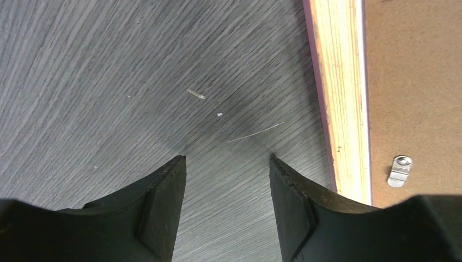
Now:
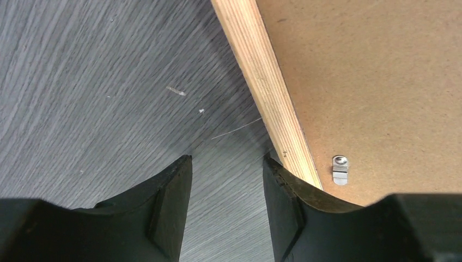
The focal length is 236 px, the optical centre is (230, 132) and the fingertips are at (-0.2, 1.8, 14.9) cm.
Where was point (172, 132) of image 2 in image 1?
[188, 134]
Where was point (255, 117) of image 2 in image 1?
[273, 123]
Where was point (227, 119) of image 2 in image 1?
[244, 124]
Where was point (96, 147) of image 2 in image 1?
[112, 144]
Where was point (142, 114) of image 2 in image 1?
[160, 115]
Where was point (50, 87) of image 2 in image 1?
[72, 84]
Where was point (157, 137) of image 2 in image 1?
[173, 138]
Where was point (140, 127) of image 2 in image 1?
[157, 127]
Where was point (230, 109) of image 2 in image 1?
[248, 114]
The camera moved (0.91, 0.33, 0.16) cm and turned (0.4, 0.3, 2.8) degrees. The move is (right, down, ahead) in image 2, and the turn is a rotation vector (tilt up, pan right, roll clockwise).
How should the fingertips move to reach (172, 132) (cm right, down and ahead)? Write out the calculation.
In image 1: (188, 134)
Lens distortion: small
With the camera's turn undone = (188, 134) rotated by (-0.4, -0.3, -2.8) degrees = (187, 138)
Disparity in x = 187 - 172 = 15 px
Pixels from centre = 187 - 230 = -43 px
Depth = (focal length * move right - pixels from centre * move ahead) / disparity = (236 * 0.91 - (-43) * 0.16) / 15 = (214.76 - (-6.88)) / 15 = 221.64 / 15 = 14.8 cm
Right of the camera = (x - centre x) * depth / focal length = (172 - 230) * 14.8 / 236 = -3.6 cm
Down from the camera = (y - centre y) * depth / focal length = (132 - 132) * 14.8 / 236 = 0.0 cm
Offset = (right, down, depth) - fingertips = (-3.6, 0.0, 14.8) - (-0.2, 1.8, 14.9) = (-3.4, -1.8, -0.1) cm
Is that point where the fingertips would close? maybe
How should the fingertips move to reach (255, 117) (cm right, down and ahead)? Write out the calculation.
In image 1: (273, 123)
Lens distortion: small
With the camera's turn undone = (273, 123) rotated by (-0.4, -0.3, -2.8) degrees = (271, 123)
Disparity in x = 271 - 255 = 16 px
Pixels from centre = 271 - 230 = 41 px
Depth = (focal length * move right - pixels from centre * move ahead) / disparity = (236 * 0.91 - 41 * 0.16) / 16 = (214.76 - 6.56) / 16 = 208.2 / 16 = 13.0 cm
Right of the camera = (x - centre x) * depth / focal length = (255 - 230) * 13.0 / 236 = 1.4 cm
Down from the camera = (y - centre y) * depth / focal length = (117 - 132) * 13.0 / 236 = -0.8 cm
Offset = (right, down, depth) - fingertips = (1.4, -0.8, 13.0) - (-0.2, 1.8, 14.9) = (1.6, -2.6, -1.9) cm
Is that point where the fingertips would close? no
